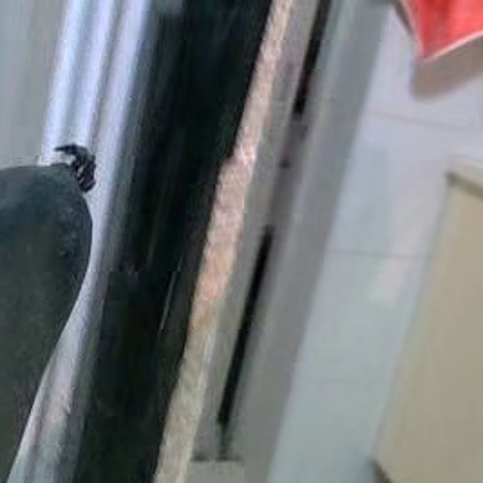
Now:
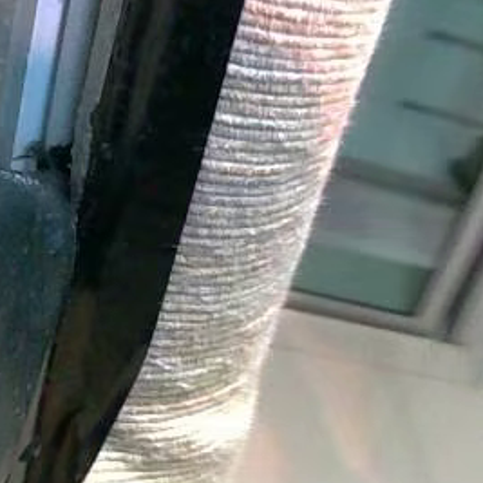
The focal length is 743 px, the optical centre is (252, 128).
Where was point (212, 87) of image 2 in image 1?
moved
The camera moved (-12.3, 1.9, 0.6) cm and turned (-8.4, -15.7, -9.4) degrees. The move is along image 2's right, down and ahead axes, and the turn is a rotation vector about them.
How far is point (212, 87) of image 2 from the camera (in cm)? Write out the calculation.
In image 1: it moved, so can't triangulate
Depth by eye ≈ 7.8 cm
